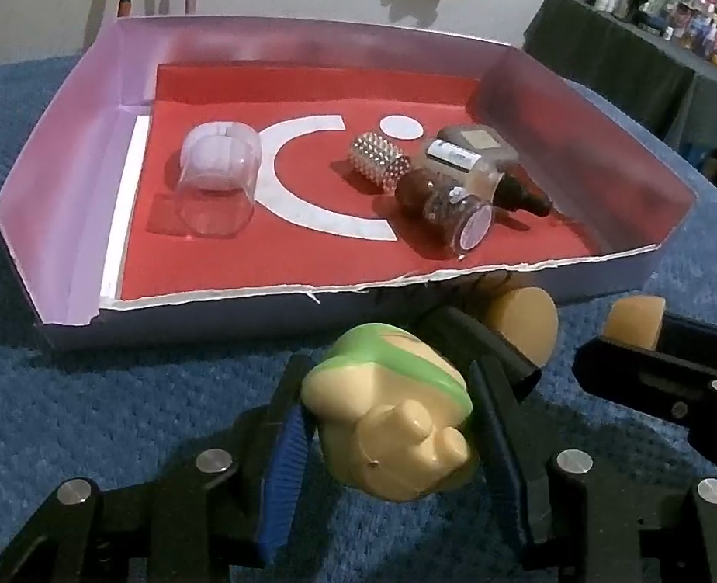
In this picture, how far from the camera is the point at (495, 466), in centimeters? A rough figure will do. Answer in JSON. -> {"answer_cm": 9}
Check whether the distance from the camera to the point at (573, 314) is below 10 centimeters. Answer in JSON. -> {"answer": false}
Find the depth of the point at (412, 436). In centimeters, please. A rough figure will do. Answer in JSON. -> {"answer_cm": 9}
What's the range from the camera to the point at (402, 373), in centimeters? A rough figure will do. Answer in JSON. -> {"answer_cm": 10}
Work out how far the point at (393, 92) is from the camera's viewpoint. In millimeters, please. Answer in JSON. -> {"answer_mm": 350}
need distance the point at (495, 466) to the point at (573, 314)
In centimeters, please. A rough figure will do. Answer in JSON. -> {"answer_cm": 17}
